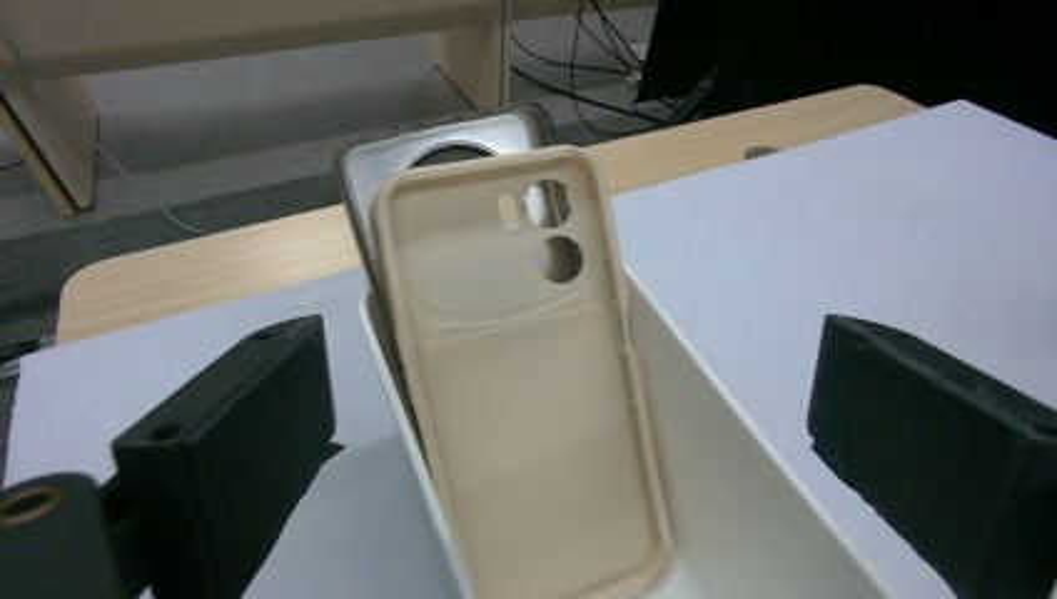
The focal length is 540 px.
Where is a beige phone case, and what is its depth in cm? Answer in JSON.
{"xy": [499, 255], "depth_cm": 19.5}
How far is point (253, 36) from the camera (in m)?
1.342
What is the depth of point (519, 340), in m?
0.199
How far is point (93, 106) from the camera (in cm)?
168.3
